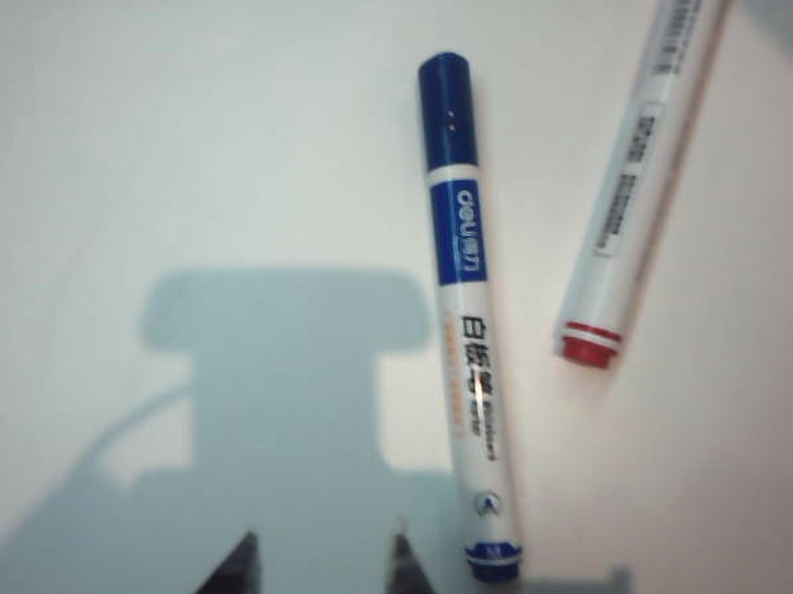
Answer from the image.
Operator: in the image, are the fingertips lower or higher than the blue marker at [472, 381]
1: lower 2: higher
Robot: 1
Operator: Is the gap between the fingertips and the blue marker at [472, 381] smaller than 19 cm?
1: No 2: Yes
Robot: 2
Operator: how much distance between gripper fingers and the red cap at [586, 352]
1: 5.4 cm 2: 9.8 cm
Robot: 2
